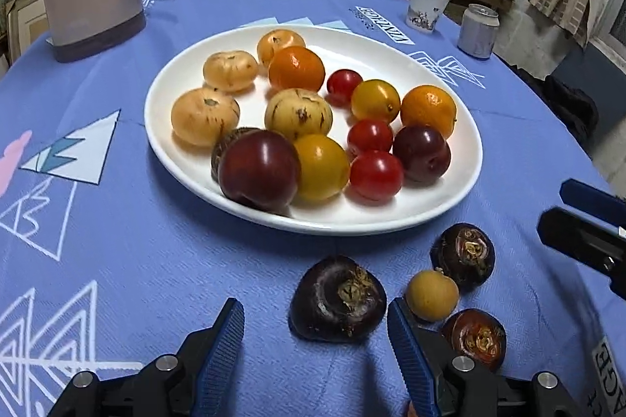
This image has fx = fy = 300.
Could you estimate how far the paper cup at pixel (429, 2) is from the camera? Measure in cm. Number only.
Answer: 38.2
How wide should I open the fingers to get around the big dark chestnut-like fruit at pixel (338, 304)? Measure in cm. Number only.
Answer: 4.1
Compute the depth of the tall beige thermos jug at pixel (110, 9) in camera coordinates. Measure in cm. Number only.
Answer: 25.5
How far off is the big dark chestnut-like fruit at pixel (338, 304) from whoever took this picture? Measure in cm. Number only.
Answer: 13.5
